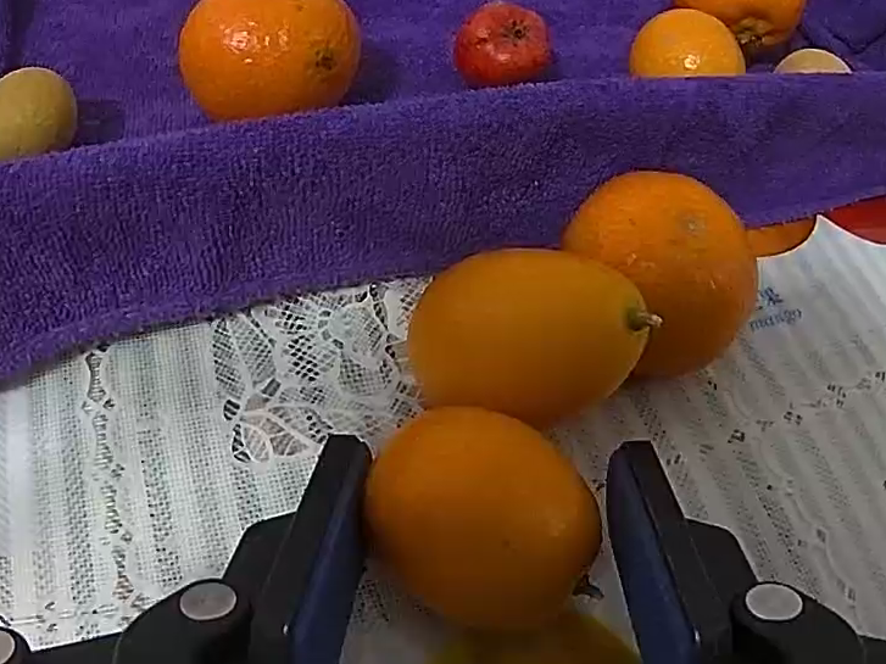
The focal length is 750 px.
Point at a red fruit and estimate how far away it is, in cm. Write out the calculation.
Location: (500, 42)
Endpoints: (453, 44), (550, 44)
Apparent size = 550 - 453 = 97 px
Actual size ≈ 2.4 cm
Distance = focal length × actual size / apparent size = 750 × 2.4 / 97 = 18.6 cm
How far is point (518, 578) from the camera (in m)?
0.098
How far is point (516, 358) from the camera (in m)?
0.115
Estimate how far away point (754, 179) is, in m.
0.175
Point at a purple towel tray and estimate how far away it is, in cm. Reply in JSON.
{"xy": [113, 230], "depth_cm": 11.9}
